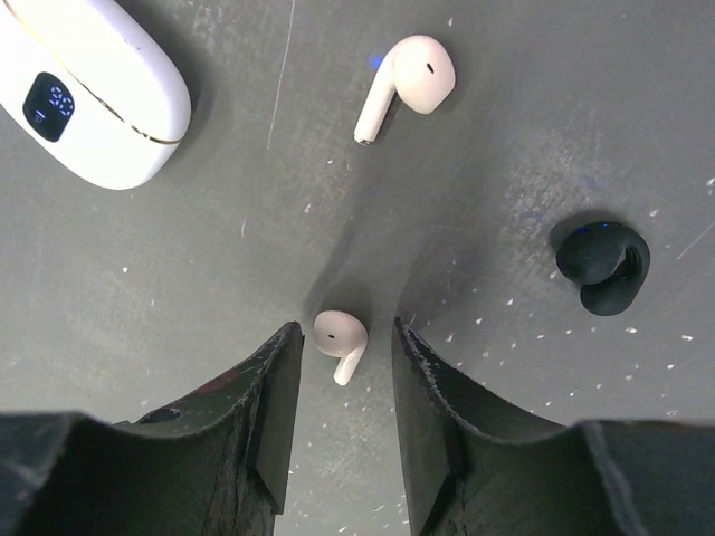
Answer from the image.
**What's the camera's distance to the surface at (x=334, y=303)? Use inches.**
Around 6.0 in.

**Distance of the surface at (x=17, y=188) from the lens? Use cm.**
15.7 cm or so.

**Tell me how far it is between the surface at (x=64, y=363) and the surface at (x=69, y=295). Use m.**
My estimate is 0.040 m.

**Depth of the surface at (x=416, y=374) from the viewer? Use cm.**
Close to 9.7 cm.

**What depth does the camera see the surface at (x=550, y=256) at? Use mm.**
The camera is 129 mm from the surface at (x=550, y=256).

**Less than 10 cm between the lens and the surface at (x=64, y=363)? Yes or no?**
no

